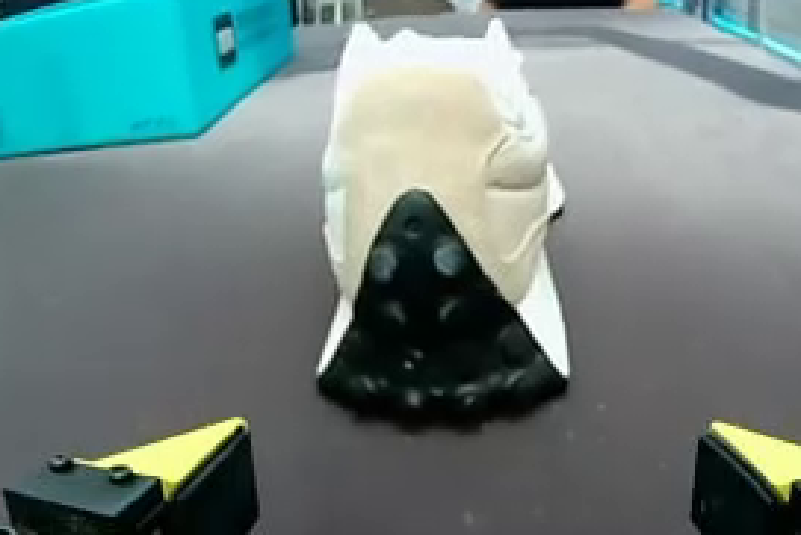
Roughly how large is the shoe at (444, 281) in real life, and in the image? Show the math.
True size ~ 12.5 cm
Opposite edges: (444, 39), (444, 418)
Size in pixels = 418 - 39 = 379 px
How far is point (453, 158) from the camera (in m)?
0.188
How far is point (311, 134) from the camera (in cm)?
51.6
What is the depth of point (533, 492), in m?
0.180
